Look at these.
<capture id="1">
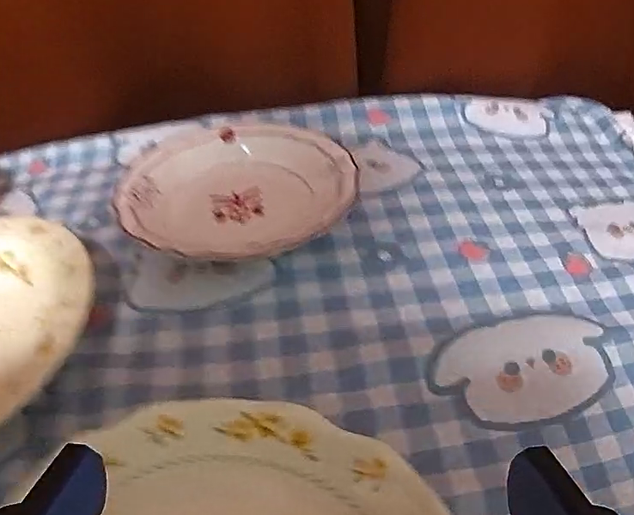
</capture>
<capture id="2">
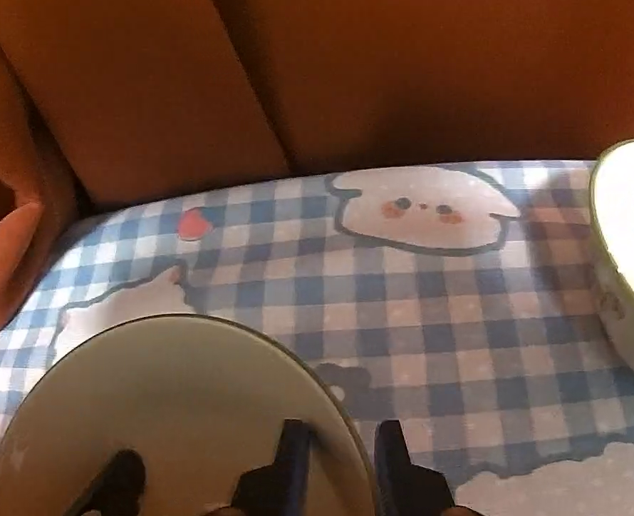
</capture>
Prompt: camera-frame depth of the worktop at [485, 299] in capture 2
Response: approximately 191 mm

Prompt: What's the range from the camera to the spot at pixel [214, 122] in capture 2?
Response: approximately 223 mm

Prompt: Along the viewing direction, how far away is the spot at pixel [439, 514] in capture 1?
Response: approximately 189 mm

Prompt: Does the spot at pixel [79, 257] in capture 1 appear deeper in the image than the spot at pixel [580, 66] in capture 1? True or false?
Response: false

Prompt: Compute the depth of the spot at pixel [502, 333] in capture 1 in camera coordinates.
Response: approximately 304 mm

